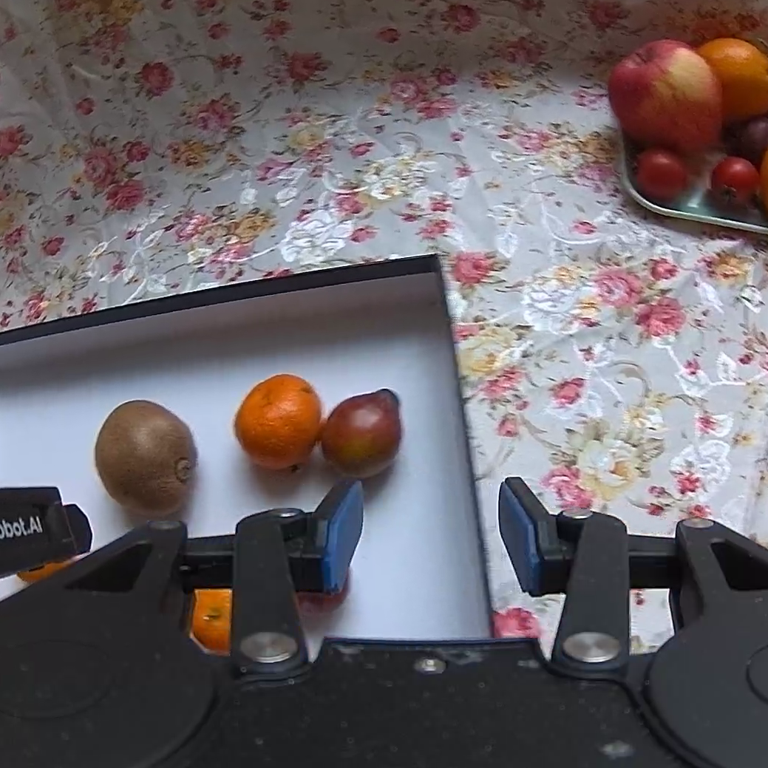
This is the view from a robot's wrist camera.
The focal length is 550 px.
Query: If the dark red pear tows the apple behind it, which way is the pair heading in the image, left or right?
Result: Left
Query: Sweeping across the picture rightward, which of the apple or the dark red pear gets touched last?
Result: The apple
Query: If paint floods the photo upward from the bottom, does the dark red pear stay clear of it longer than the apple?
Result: No
